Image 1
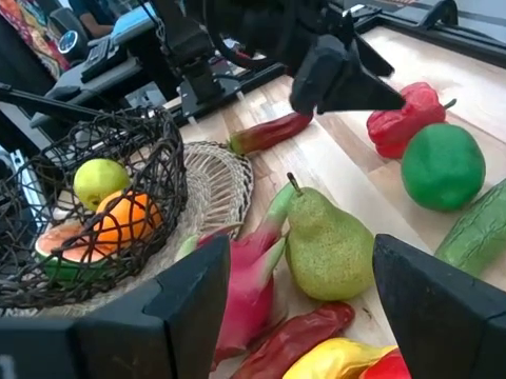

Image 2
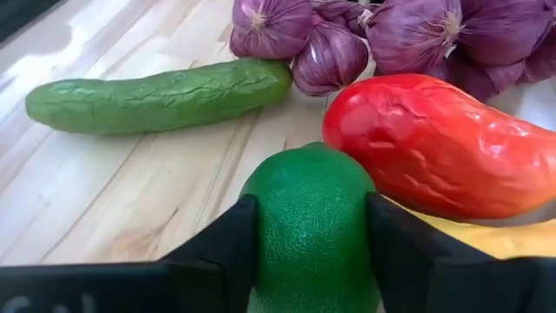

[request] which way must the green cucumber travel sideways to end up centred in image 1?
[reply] Left
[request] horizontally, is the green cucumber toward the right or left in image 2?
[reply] Left
